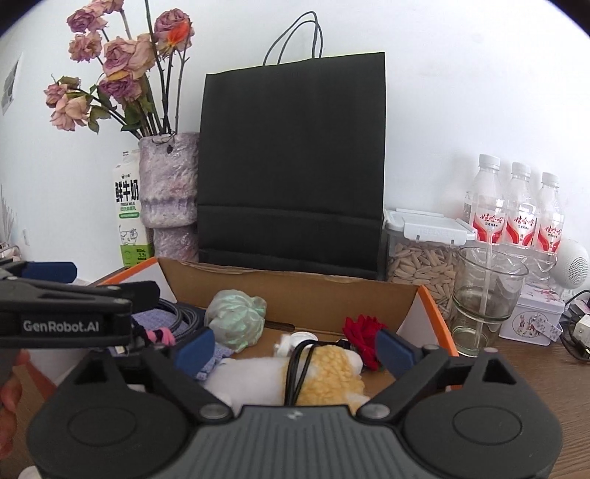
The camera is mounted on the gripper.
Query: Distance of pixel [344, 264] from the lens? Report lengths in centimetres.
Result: 33.0 centimetres.
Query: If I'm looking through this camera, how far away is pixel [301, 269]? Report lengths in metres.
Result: 0.351 metres.
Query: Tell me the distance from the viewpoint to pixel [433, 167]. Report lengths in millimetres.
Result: 357 millimetres.
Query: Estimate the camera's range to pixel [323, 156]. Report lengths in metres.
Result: 0.297 metres.
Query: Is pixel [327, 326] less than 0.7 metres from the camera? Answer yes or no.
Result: Yes.
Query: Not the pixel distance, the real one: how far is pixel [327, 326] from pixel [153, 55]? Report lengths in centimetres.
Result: 42.9 centimetres.
